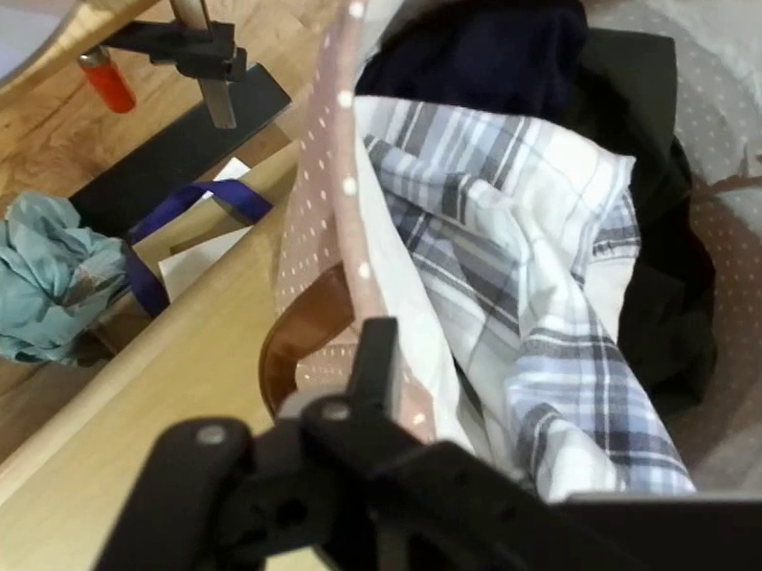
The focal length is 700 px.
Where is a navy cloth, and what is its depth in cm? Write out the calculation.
Position in the image: (477, 54)
Edge pixels: (399, 32), (580, 58)
Apparent size = sqrt((580 - 399)**2 + (58 - 32)**2) = 183 px
Real size ~ 10.3 cm
Distance = focal length * real size / apparent size = 700 * 10.3 / 183 = 39.4 cm
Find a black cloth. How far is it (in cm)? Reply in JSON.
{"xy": [662, 332], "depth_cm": 51.7}
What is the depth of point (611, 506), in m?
0.10
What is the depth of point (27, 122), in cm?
101.2
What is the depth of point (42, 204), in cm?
88.6
